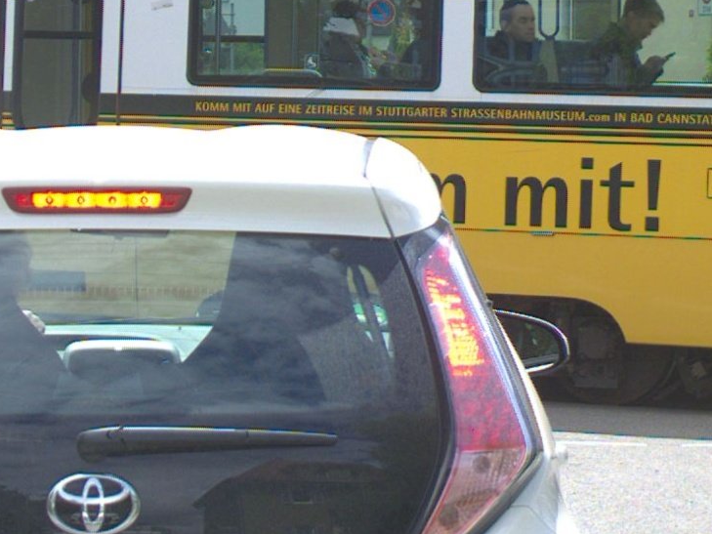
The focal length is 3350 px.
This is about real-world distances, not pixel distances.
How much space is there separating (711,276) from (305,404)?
12.7m

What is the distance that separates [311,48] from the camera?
68.3ft

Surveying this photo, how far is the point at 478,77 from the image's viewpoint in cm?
1817

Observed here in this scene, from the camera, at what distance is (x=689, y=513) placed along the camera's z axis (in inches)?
520

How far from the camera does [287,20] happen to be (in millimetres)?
20930

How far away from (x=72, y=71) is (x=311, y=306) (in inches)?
547

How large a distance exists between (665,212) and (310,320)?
12.7m

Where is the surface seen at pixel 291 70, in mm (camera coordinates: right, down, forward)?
(-400, -1205, 20636)

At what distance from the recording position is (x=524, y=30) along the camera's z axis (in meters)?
20.3

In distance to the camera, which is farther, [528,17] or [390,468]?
[528,17]

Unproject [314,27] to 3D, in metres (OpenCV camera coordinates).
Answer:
(-0.26, -1.48, 20.77)

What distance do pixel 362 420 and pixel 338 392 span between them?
0.06m

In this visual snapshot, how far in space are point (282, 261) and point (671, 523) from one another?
25.4ft

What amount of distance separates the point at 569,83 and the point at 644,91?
7.84 ft

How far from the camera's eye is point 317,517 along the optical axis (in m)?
4.95

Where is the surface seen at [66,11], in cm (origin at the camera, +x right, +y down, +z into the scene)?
(-164, -144, 1892)

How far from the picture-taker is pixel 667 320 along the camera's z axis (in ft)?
58.3

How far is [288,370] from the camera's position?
506 cm

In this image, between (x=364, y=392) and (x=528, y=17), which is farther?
(x=528, y=17)

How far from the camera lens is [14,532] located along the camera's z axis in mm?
4922
